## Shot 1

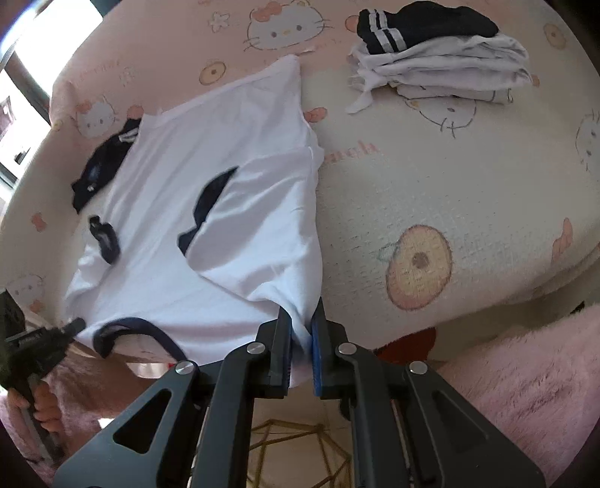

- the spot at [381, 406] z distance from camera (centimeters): 5.2
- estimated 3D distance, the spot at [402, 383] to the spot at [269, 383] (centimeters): 4.6
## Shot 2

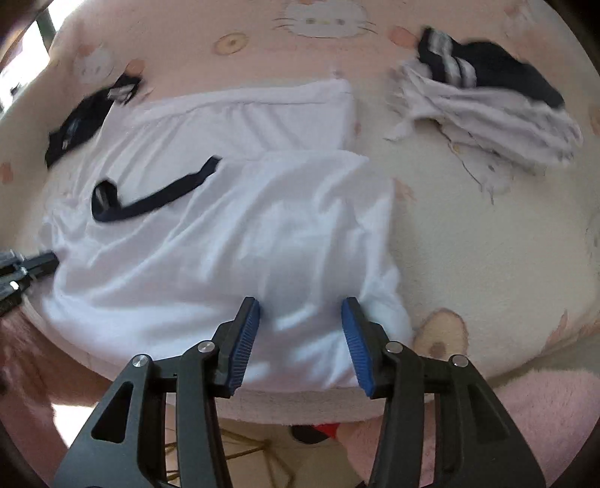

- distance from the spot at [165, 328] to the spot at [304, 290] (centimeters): 9.3
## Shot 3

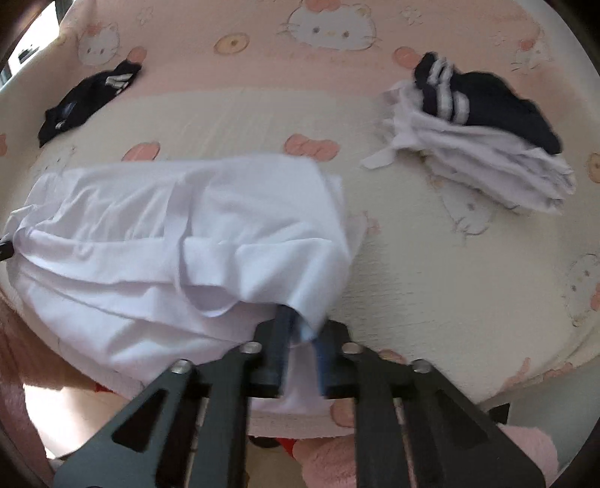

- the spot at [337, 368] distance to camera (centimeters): 7.6
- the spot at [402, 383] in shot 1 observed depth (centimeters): 6.3
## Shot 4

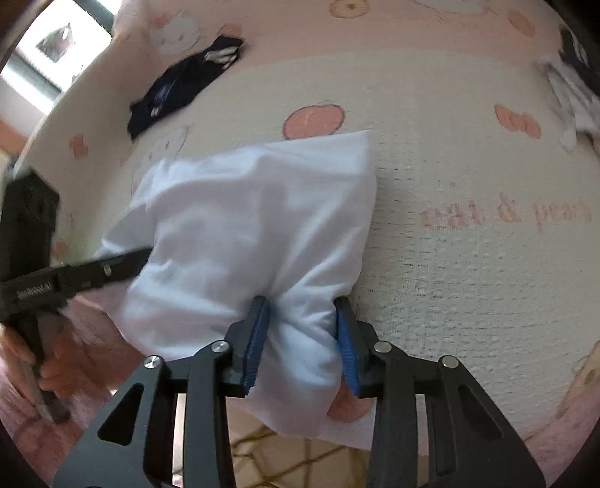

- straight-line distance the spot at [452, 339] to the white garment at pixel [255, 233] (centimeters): 14.4
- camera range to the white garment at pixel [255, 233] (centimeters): 12.1
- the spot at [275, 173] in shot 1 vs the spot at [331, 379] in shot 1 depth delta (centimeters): 12.8
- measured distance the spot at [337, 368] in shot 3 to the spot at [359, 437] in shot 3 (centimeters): 3.4
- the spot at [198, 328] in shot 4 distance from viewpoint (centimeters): 11.6
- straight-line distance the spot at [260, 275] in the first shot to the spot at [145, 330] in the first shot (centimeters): 15.5
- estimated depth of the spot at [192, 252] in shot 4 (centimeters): 12.5
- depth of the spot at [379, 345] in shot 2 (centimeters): 7.8
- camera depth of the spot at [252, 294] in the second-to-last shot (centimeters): 10.9
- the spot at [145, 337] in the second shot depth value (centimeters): 12.1
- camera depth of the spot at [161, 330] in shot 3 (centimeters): 12.2
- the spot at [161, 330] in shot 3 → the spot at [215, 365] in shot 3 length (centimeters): 7.7
